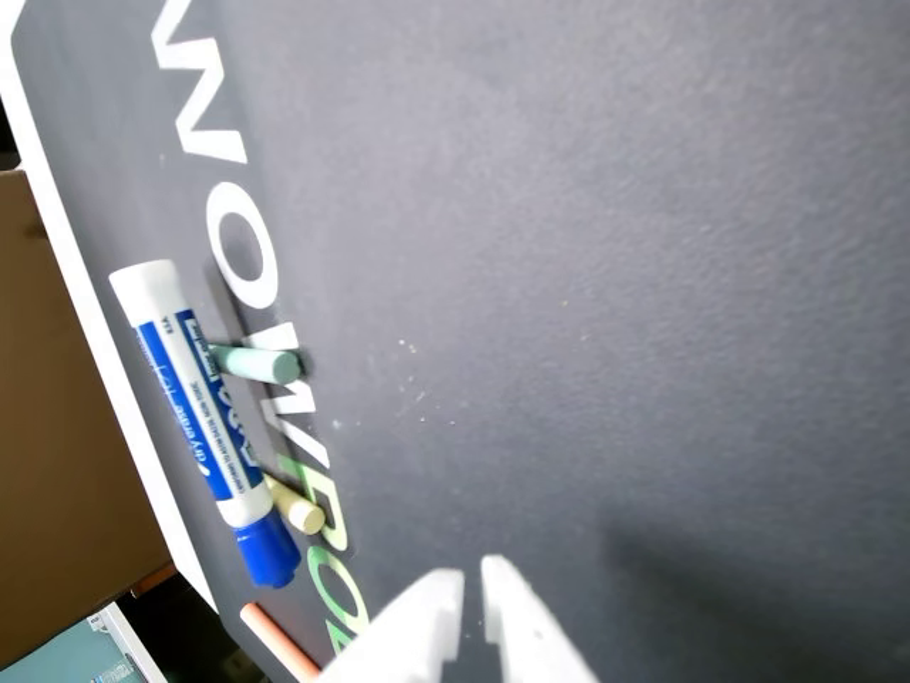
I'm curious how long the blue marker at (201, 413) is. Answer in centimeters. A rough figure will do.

12 centimeters

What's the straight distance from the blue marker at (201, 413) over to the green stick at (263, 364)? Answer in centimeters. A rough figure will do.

3 centimeters

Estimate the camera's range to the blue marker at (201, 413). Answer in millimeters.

161 millimeters

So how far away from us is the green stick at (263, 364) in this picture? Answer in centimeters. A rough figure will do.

15 centimeters

